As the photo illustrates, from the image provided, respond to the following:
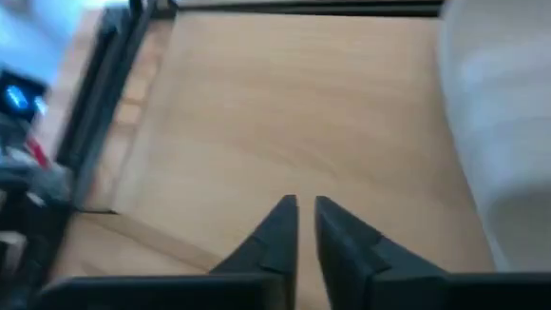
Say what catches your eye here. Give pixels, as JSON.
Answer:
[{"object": "light slide", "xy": [513, 128]}]

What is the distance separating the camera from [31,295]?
0.480 m

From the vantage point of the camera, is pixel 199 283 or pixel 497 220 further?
pixel 497 220

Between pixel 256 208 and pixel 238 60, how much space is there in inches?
4.95

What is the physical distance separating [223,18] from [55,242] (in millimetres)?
459

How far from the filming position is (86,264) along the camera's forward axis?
477 millimetres

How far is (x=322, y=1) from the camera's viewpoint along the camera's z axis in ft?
1.362

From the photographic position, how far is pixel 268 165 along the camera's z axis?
0.228 m

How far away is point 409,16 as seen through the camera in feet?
1.184

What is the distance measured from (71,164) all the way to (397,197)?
522 mm

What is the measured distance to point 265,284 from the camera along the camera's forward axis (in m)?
0.037

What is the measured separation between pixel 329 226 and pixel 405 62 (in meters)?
0.167

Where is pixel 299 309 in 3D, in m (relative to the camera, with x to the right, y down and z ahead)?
(0.027, 0.170, 0.338)

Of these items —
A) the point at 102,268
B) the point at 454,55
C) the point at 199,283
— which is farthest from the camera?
the point at 102,268

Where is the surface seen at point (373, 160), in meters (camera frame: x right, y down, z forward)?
(0.064, 0.003, 0.200)

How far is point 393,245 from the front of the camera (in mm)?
69

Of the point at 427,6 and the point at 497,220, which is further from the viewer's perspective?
the point at 427,6

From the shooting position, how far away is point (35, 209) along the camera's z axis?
0.472 m
